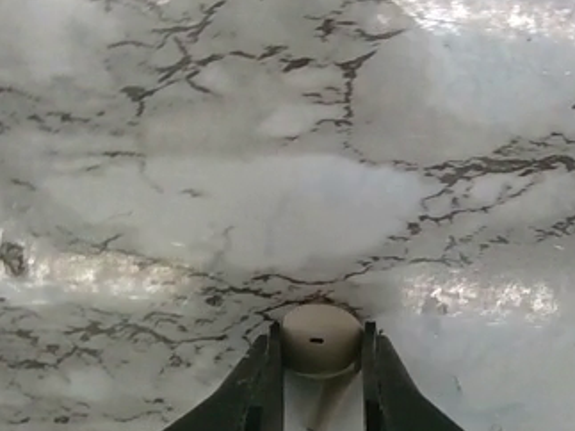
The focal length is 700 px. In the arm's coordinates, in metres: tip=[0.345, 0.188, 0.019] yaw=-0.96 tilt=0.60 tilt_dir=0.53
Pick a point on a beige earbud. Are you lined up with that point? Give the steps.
Beige earbud: at (323, 335)
Where the gripper would land if it went straight down: (324, 347)
Gap right in the image ≈ 0.000 m
Gap up in the image ≈ 0.003 m
Image right, in the arm's axes = (cos(yaw), sin(yaw)) = (cos(-0.96), sin(-0.96)) = (0.574, -0.819)
Image up, in the arm's axes = (-sin(yaw), cos(yaw)) = (0.819, 0.574)
Move = gap right × image right + gap up × image up = 0.000 × (0.574, -0.819) + 0.003 × (0.819, 0.574) = (0.002, 0.002) m
New position = tip + move = (0.345, 0.188) + (0.002, 0.002) = (0.347, 0.190) m
Length of the move = √(0.002² + 0.002²) = 0.003 m
Lined up (within 0.02 m)? 0.003 < 0.02, so yes
